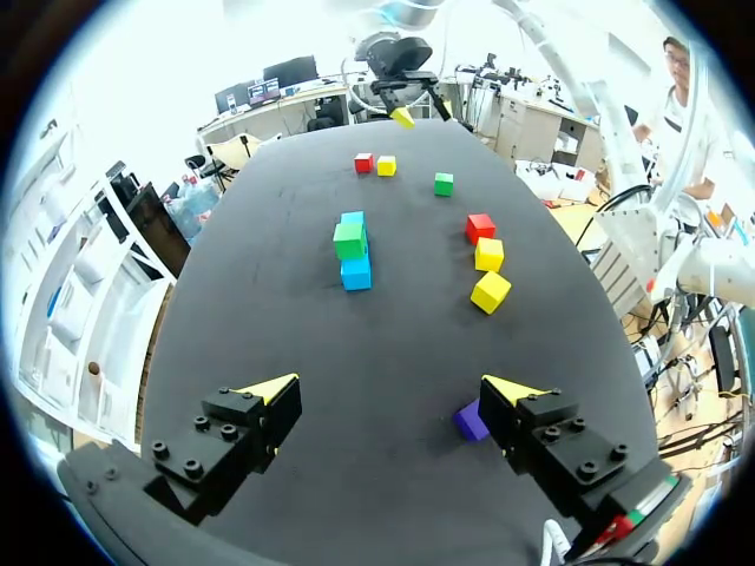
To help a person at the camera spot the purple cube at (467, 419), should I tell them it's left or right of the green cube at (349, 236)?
right
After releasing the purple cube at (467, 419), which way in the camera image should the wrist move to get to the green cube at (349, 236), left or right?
left
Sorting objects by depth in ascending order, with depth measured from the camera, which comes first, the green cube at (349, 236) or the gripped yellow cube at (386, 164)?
the green cube
